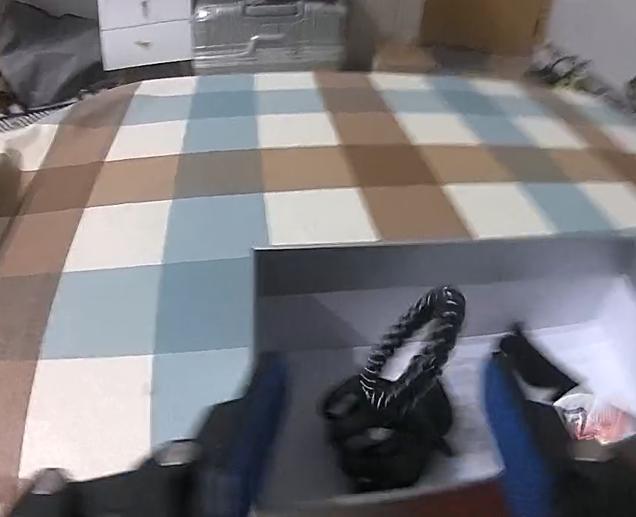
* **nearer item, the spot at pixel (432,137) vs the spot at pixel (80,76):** The spot at pixel (432,137)
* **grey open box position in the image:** (444,258)
